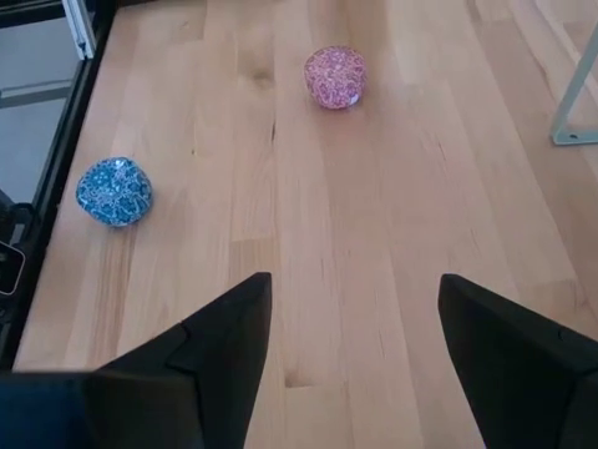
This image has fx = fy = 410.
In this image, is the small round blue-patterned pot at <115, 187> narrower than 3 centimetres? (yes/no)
No.

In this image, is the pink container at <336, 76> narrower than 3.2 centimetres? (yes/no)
No.

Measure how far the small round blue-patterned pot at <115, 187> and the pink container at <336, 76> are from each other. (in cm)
23.6 centimetres.

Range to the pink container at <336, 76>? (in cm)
40.2 centimetres.

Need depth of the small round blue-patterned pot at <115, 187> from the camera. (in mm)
368 millimetres.

